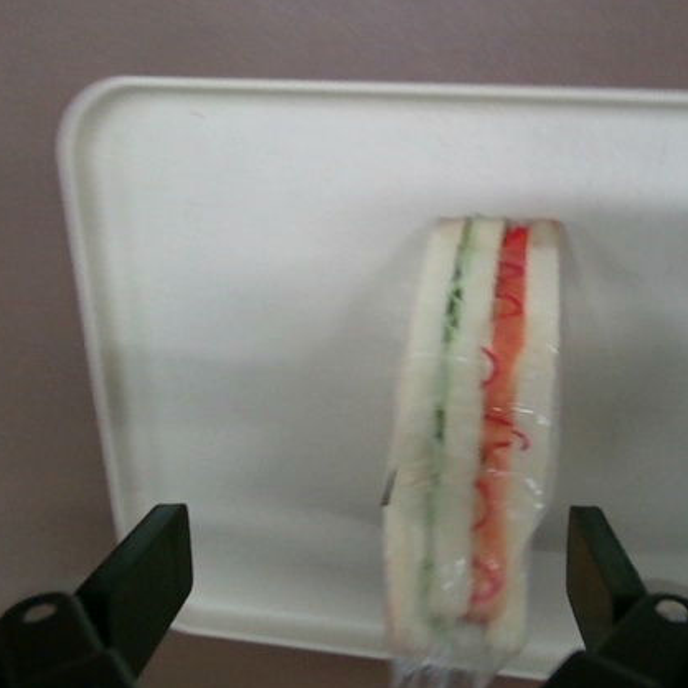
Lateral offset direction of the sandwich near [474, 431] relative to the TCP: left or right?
right
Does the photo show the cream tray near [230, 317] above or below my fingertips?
above
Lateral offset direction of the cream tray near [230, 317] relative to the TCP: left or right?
left
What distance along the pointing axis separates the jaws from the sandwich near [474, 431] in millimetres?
11
